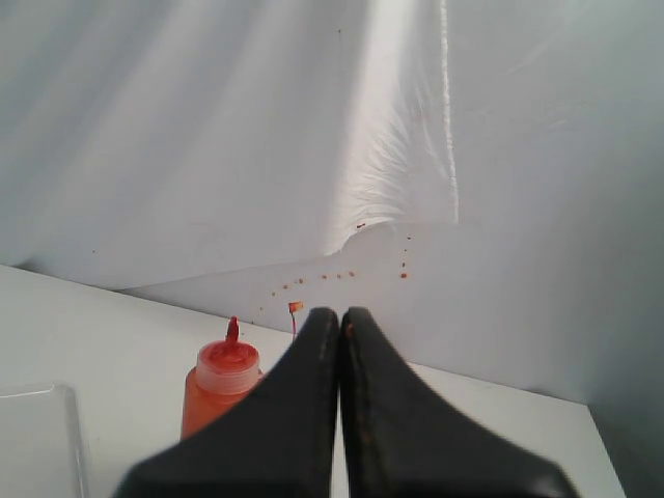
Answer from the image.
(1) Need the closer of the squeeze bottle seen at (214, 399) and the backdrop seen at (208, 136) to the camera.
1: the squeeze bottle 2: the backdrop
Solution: 1
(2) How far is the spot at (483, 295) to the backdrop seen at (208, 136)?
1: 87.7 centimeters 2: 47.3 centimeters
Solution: 2
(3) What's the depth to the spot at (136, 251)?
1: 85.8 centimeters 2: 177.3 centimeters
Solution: 1
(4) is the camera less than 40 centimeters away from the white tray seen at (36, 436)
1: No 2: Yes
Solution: 1
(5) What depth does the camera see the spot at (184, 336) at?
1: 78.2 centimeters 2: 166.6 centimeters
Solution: 1
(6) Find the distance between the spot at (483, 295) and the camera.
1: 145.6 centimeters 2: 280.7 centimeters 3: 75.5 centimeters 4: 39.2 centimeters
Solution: 3
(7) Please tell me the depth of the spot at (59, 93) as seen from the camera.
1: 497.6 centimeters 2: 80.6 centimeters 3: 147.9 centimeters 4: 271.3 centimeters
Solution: 2
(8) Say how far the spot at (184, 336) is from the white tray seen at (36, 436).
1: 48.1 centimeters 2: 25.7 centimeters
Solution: 2
